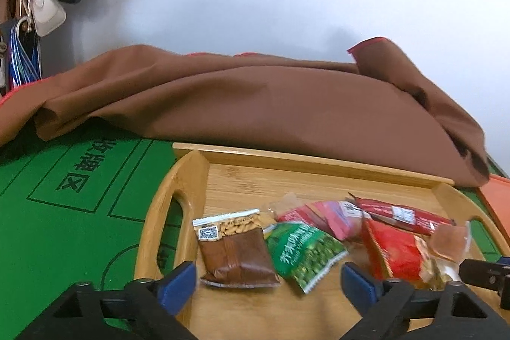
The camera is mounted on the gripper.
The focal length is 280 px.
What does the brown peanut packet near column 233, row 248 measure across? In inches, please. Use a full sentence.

A gripper closing on the brown peanut packet near column 233, row 248 needs an opening of about 1.8 in.

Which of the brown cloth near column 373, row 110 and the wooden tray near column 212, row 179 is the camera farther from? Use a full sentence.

Of the brown cloth near column 373, row 110 and the wooden tray near column 212, row 179, the more distant from the viewpoint is the brown cloth.

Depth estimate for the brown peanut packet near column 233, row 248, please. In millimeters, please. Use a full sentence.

The camera is separated from the brown peanut packet near column 233, row 248 by 198 mm.

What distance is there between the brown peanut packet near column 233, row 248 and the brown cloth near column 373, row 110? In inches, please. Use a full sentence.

Measured point to point, the brown peanut packet near column 233, row 248 and the brown cloth near column 373, row 110 are 12.4 in apart.

